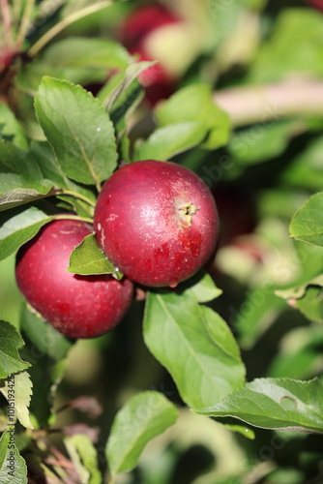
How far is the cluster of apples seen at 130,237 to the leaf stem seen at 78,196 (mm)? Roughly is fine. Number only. 50
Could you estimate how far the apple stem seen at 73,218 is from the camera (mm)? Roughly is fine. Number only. 520
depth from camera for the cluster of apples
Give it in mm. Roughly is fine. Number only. 487
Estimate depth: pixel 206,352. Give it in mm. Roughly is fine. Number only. 527
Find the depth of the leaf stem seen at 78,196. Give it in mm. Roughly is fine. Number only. 521
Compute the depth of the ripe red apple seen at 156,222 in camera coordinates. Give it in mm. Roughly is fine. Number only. 485
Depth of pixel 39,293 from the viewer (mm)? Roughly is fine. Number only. 510
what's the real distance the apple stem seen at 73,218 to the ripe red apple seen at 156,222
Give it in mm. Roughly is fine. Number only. 57
